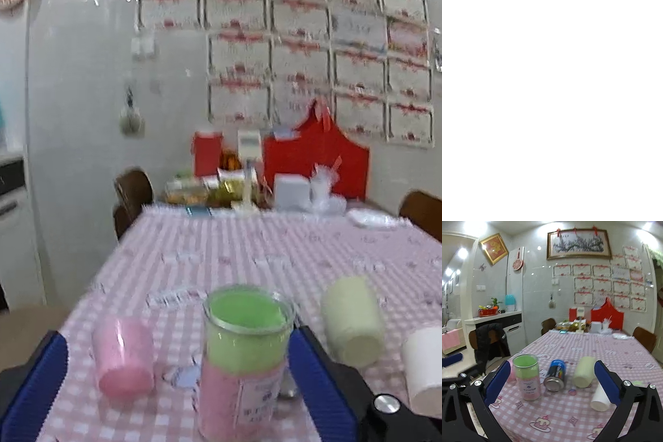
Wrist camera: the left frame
Planning a pinch grasp on the pink plastic cup at (124, 357): how wide is it?
Answer:
about 57mm
Give the depth of the pink plastic cup at (124, 357) relative to the camera.
Answer:
about 311mm
